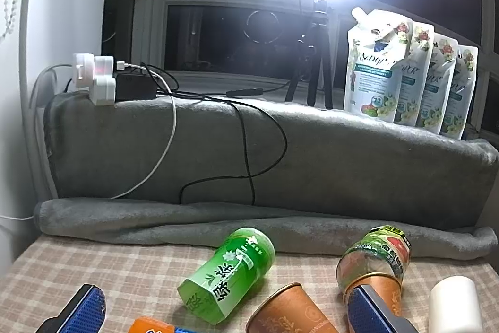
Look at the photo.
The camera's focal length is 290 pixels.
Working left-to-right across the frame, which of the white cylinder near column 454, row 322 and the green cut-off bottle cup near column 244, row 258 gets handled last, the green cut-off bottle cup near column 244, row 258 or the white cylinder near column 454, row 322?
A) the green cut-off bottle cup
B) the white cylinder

B) the white cylinder

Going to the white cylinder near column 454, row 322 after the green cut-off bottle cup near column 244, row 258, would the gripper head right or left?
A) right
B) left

A) right

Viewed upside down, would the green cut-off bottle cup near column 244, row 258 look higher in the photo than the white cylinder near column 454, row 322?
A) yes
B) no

B) no

